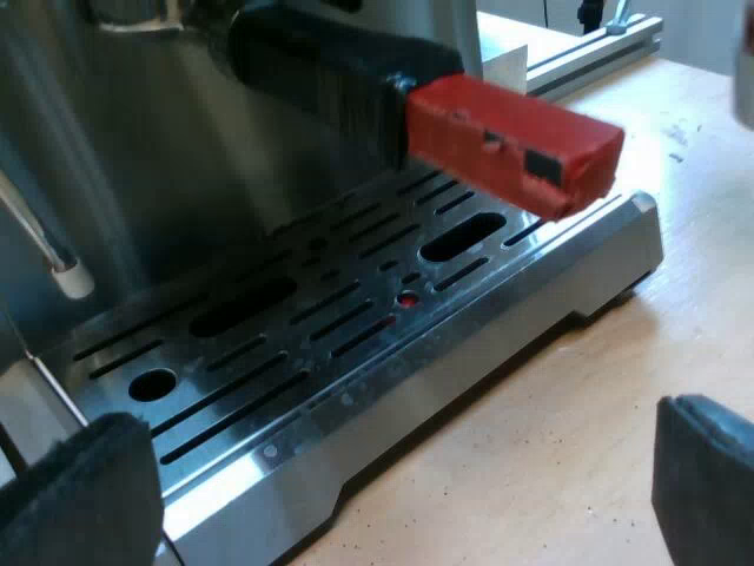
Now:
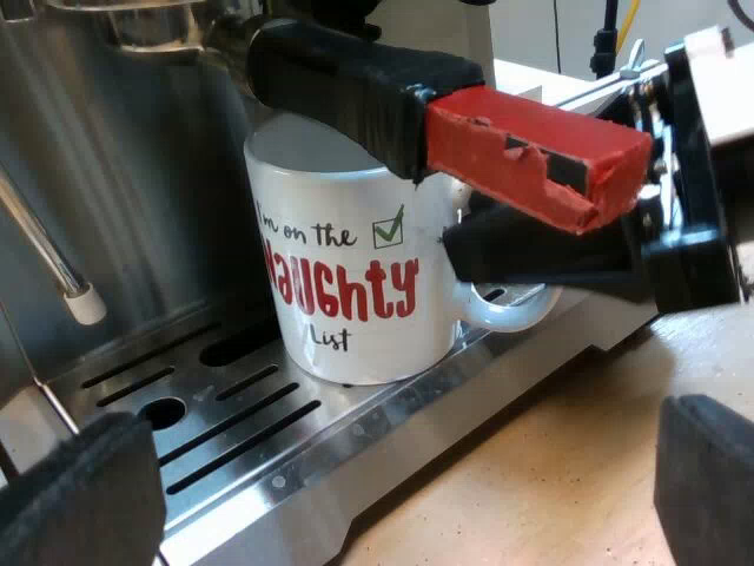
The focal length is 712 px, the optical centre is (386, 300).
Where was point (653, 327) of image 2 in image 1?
[635, 289]
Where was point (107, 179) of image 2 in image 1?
[91, 153]
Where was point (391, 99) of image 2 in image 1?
[371, 90]
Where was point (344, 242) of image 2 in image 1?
moved
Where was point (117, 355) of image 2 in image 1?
[107, 327]
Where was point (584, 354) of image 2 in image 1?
[566, 319]
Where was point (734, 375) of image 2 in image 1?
[713, 336]
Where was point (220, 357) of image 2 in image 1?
[210, 328]
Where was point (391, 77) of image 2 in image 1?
[371, 65]
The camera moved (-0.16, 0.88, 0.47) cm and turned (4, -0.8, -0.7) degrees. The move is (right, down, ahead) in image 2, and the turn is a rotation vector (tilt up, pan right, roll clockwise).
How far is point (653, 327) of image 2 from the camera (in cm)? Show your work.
Match in image 1: (635, 289)
Lens distortion: small
Corrected for the turn = (635, 289) rotated by (-4, 0.8, 0.7) degrees = (646, 342)
Parallax in y = 342 - 327 = 15 px
Pixels from centre = 342 - 300 = 42 px
Depth = (focal length * move down - pixels from centre * move ahead) / parallax = (712 * 0.88 - 42 * 0.47) / 15 = (626.56 - 19.74) / 15 = 606.82 / 15 = 40.5 cm
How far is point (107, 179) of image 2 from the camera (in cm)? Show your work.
Match in image 1: (91, 153)
Lens distortion: small
Corrected for the turn = (91, 153) rotated by (-4, 0.8, 0.7) degrees = (108, 201)
Parallax in y = 201 - 179 = 22 px
Pixels from centre = 201 - 300 = -99 px
Depth = (focal length * move down - pixels from centre * move ahead) / parallax = (712 * 0.88 - (-99) * 0.47) / 22 = (626.56 - (-46.53)) / 22 = 673.09 / 22 = 30.6 cm
